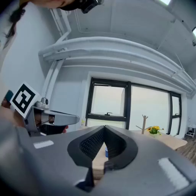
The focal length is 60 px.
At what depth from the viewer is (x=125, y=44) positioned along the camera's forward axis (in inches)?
24.94

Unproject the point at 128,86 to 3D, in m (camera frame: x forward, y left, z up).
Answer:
(1.232, -0.724, 0.277)

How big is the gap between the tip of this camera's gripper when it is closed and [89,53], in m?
1.105

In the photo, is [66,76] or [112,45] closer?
[112,45]

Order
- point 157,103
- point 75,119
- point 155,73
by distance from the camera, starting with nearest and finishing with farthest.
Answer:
point 75,119 < point 155,73 < point 157,103

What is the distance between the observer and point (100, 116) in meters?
1.247

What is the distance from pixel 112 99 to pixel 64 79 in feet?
3.923

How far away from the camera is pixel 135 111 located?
1200mm

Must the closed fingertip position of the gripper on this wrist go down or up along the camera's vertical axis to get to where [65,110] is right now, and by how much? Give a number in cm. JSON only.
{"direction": "down", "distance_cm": 19.4}

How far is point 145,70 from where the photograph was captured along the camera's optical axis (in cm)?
99.1

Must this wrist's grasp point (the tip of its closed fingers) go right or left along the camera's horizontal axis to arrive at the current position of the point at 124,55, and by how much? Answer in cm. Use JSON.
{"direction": "right", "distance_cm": 42.9}

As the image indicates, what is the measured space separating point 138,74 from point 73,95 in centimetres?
141.3

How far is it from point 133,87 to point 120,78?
18.43 inches

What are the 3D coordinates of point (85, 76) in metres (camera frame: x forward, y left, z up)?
(1.108, 0.260, 0.420)

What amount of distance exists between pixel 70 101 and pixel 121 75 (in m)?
1.129

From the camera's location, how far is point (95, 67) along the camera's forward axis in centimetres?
112.7

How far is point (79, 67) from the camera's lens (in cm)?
117.2

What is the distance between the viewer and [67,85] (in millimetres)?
1130

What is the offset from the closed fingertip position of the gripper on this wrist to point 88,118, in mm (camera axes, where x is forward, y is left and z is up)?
(1169, 231, -413)

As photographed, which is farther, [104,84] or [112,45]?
[104,84]

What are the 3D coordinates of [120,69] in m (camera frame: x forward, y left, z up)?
(1.064, -0.463, 0.595)

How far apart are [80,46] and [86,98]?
1.090 m

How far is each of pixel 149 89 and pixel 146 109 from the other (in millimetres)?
579

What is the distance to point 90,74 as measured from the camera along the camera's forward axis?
1208mm

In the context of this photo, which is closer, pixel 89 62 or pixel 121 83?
pixel 89 62

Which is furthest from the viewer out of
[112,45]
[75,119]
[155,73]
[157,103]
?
[157,103]

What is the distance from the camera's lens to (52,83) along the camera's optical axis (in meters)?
0.965
